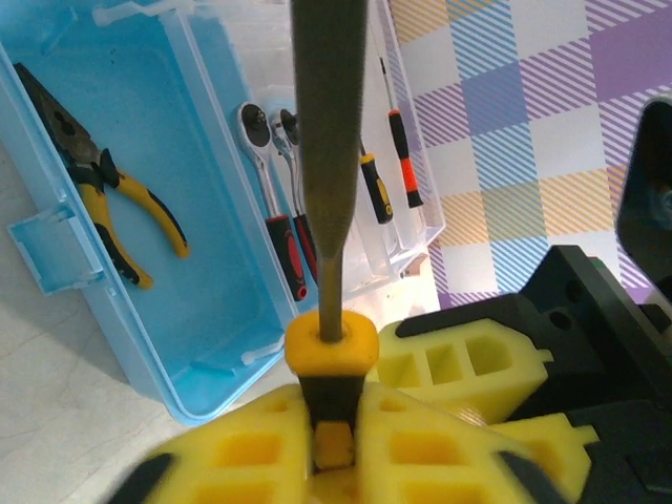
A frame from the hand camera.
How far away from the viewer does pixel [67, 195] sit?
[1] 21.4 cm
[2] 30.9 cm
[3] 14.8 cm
1
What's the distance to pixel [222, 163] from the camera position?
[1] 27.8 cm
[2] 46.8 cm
1
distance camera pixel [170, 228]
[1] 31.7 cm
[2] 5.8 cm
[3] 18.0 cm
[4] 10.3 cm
1
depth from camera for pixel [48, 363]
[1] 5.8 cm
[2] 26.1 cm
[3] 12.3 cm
2
